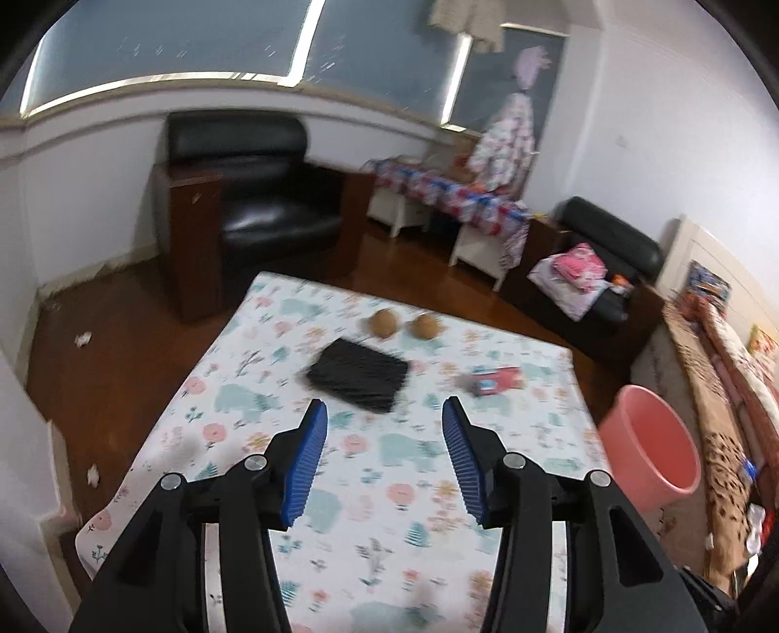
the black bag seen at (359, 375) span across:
0.095 m
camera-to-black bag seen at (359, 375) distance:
0.310 m
